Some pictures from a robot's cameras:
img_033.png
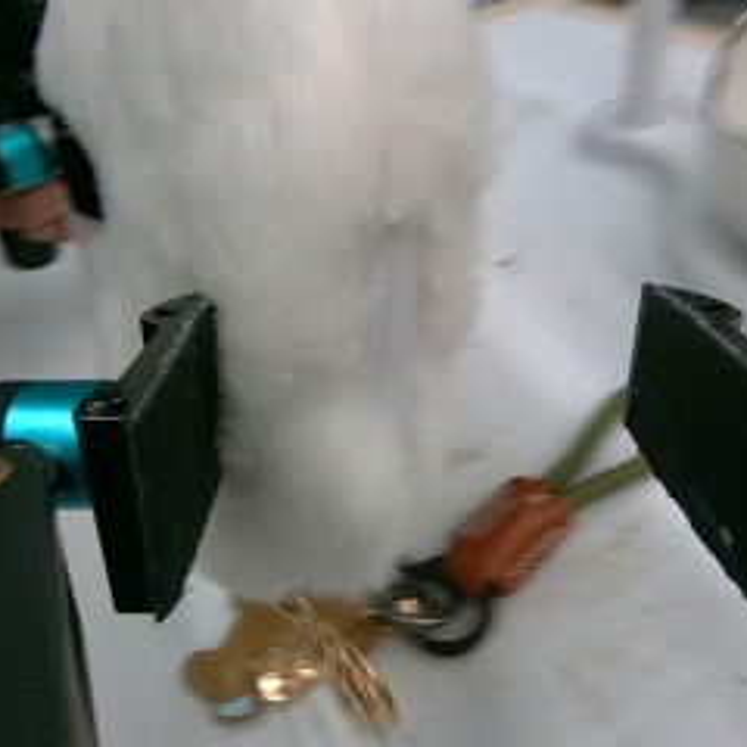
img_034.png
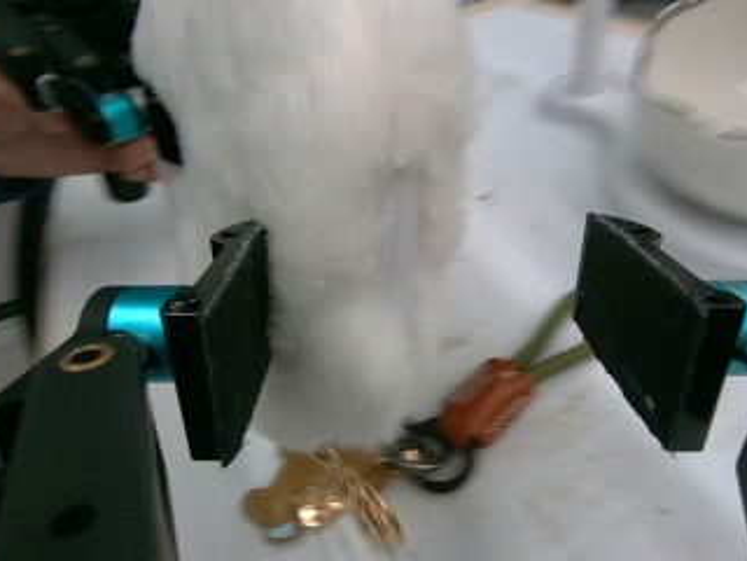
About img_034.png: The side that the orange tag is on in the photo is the right.
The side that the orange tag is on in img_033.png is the right.
